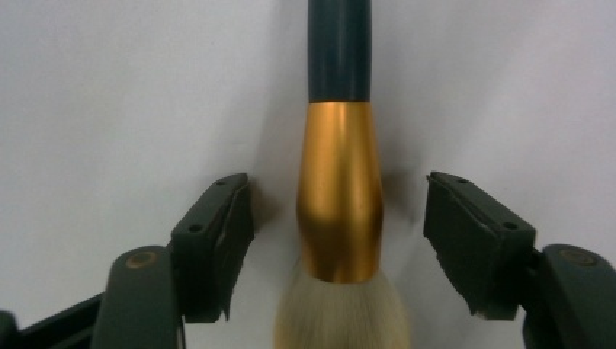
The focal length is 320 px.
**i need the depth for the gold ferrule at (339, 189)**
3.0 inches

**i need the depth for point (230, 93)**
3.7 inches

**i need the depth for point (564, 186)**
4.4 inches

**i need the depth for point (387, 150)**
4.0 inches

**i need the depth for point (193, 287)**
2.5 inches

